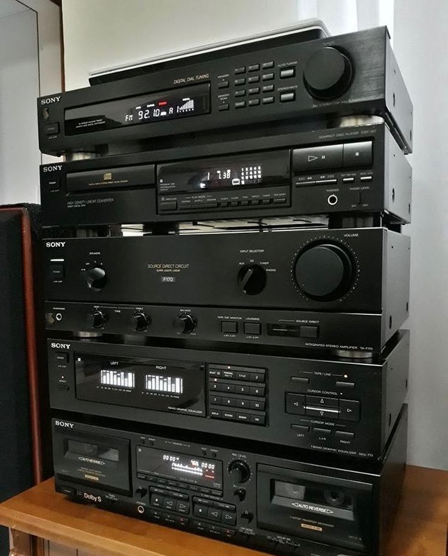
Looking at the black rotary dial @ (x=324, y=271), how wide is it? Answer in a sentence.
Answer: The real-world width of the black rotary dial @ (x=324, y=271) is close to 0.07 m.
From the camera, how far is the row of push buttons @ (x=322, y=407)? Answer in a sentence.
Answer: The range from the camera to the row of push buttons @ (x=322, y=407) is 0.82 m.
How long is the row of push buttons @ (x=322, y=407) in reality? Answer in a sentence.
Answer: Lengthwise, the row of push buttons @ (x=322, y=407) comes in at around 0.08 m.
